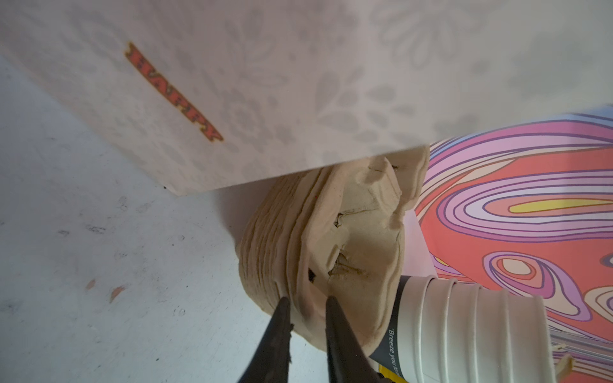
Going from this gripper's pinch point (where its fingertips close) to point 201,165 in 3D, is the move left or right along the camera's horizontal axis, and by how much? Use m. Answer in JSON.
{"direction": "left", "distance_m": 0.044}

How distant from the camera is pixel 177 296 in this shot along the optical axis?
0.141 metres

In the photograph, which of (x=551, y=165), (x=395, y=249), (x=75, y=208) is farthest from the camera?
(x=551, y=165)

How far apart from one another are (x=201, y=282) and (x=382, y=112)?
0.533 ft

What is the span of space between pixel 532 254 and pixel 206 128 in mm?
732

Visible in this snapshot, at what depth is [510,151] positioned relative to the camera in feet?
1.290

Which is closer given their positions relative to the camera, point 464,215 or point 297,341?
point 297,341

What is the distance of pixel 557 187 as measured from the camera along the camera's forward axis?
1.306 ft

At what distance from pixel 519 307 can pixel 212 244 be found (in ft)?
0.704

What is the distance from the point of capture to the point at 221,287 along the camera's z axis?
16.3 centimetres

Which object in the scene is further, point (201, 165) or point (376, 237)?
point (376, 237)

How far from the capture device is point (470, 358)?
0.451ft

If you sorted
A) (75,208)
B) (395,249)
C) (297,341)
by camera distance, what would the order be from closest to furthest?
(75,208) → (395,249) → (297,341)

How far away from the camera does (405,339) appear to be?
166mm

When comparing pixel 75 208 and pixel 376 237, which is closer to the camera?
pixel 75 208

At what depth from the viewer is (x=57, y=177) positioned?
10.7 centimetres

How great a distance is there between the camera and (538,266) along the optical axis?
51.6cm

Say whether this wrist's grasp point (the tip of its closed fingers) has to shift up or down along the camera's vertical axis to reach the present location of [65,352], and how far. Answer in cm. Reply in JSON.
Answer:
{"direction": "down", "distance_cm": 2.4}

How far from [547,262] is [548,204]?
0.175 meters

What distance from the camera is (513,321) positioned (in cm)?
13.4

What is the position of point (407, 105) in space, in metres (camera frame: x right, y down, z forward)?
(0.018, -0.014, 0.037)

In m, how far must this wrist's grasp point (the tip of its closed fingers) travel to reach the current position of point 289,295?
0.013

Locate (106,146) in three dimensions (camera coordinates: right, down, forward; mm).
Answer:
(-113, -22, 121)

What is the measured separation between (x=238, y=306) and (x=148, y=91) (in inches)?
6.18

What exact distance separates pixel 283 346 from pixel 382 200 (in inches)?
4.71

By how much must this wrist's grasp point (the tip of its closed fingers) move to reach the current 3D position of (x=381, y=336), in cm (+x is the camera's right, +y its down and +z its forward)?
(5.0, 4.3, 4.9)

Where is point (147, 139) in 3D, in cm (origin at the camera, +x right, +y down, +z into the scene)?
(-7.2, -2.1, 9.7)
